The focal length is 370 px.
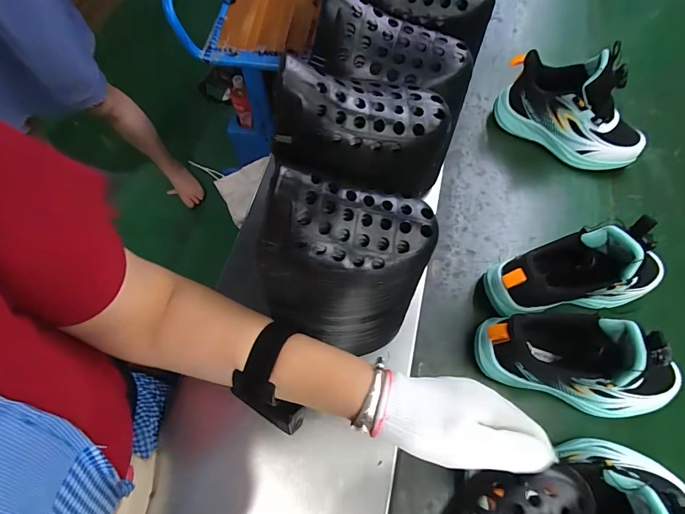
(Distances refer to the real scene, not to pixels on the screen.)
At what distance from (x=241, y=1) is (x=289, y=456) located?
3.314 ft

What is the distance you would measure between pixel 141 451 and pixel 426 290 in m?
0.34

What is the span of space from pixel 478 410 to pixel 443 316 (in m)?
0.21

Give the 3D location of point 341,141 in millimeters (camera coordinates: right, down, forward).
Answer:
(-1, -79, 256)

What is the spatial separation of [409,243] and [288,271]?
0.300 feet

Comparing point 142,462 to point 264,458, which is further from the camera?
point 264,458

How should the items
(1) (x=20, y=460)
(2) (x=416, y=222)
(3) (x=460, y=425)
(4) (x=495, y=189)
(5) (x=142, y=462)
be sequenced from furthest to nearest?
1. (4) (x=495, y=189)
2. (5) (x=142, y=462)
3. (2) (x=416, y=222)
4. (3) (x=460, y=425)
5. (1) (x=20, y=460)

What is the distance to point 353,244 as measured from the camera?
0.26m

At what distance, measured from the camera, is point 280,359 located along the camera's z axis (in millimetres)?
275

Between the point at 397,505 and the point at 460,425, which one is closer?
the point at 460,425

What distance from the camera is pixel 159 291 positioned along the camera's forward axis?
0.958 feet

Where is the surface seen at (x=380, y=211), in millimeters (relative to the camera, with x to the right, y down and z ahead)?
(28, -33, 267)

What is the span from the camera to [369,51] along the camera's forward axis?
34.9cm

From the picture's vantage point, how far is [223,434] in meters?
0.47

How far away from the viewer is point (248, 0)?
3.015 ft

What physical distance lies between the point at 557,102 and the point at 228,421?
0.60 metres

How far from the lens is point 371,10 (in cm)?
34.5

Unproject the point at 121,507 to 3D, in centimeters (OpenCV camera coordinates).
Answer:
(-18.6, 21.1, 31.1)

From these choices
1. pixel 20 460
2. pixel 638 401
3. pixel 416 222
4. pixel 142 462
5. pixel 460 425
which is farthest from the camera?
pixel 638 401

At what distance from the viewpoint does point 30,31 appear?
29.24 inches

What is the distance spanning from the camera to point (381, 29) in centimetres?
35.2

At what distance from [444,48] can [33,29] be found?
86.1 cm

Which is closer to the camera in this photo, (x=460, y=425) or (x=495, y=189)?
(x=460, y=425)
